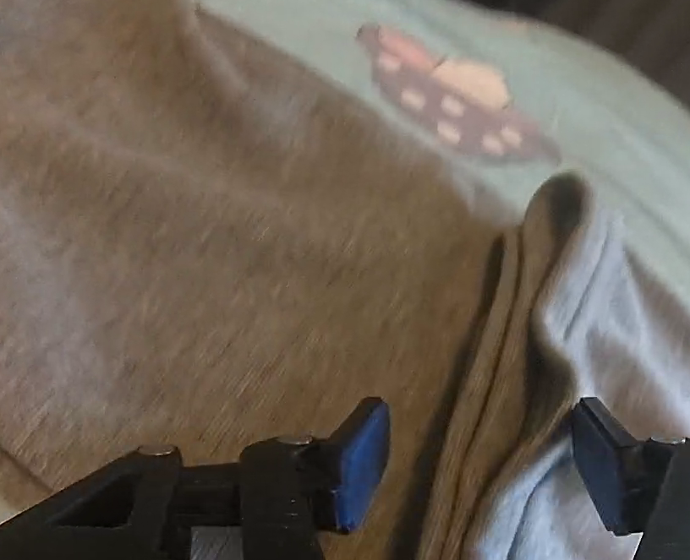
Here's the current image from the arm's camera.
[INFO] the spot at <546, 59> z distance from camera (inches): 20.8
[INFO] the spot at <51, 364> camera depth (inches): 6.6
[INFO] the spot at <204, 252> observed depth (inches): 8.6
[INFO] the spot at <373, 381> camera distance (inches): 8.5
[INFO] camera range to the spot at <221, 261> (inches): 8.6
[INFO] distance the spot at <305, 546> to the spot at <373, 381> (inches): 5.6
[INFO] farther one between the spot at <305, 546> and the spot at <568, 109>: spot at <568, 109>
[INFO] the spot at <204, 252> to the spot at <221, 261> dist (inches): 0.3
